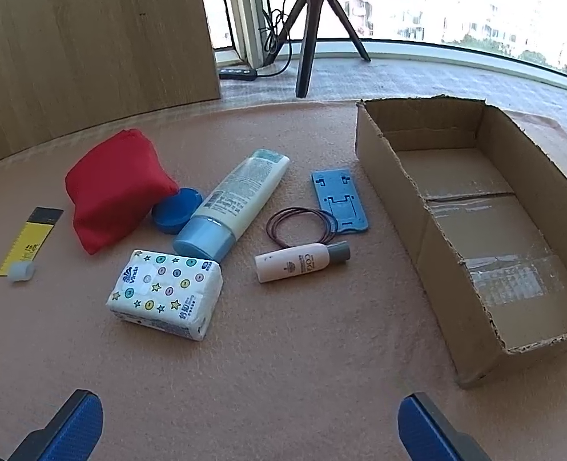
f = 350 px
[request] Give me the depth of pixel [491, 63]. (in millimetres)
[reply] The depth is 574 millimetres.
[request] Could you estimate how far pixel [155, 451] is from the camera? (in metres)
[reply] It's roughly 0.181 metres from the lens.
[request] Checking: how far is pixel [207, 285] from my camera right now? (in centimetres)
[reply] 23.6 centimetres.
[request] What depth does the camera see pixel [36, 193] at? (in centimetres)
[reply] 38.1 centimetres, roughly.
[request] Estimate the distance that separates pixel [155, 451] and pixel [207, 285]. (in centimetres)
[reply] approx 11.9 centimetres
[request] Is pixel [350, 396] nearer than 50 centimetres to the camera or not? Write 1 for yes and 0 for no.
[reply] 1
